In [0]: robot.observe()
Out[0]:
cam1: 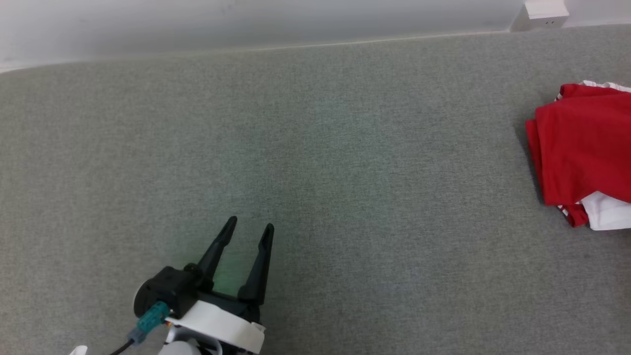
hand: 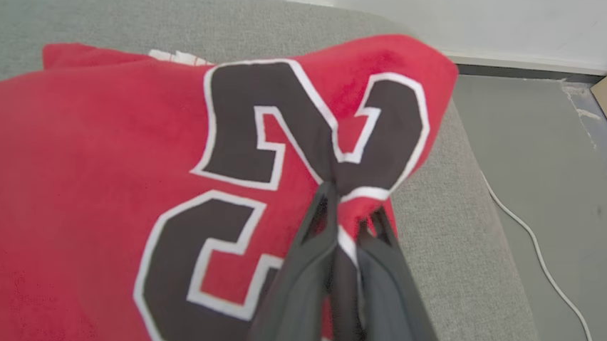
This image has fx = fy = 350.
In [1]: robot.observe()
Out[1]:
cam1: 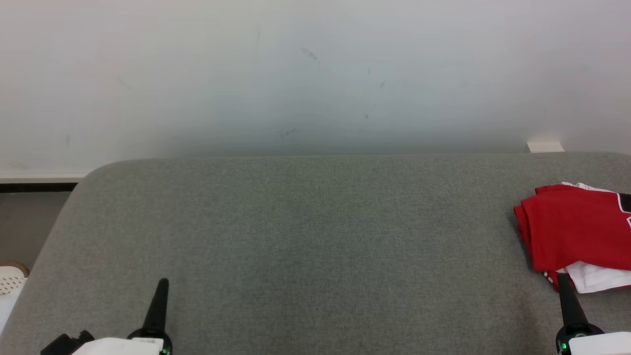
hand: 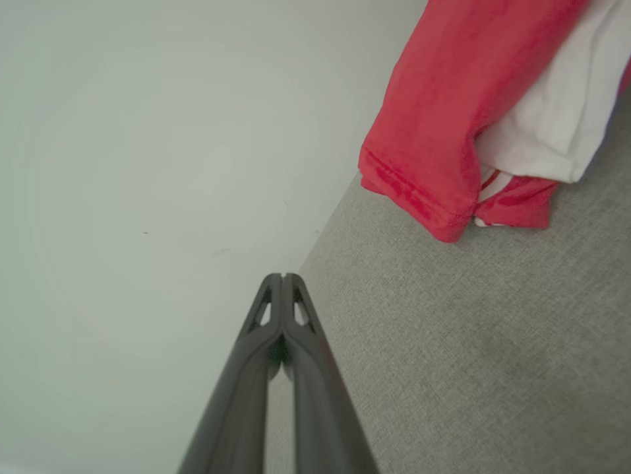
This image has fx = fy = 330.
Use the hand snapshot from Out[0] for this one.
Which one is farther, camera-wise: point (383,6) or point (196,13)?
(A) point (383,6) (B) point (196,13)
A
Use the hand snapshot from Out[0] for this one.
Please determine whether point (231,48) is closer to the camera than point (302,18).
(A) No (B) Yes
B
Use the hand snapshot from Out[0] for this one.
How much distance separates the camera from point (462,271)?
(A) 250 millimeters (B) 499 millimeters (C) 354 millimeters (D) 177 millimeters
A
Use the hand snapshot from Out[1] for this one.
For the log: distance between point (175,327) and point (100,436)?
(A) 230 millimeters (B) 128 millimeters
A
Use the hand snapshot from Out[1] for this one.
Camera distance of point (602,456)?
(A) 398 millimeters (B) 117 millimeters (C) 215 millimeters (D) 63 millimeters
B
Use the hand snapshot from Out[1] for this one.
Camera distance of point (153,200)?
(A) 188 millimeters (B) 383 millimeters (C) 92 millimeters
B
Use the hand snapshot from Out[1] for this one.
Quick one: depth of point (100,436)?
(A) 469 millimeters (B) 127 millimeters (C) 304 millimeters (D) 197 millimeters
A
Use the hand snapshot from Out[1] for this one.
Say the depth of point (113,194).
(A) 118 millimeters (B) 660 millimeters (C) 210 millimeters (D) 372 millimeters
D
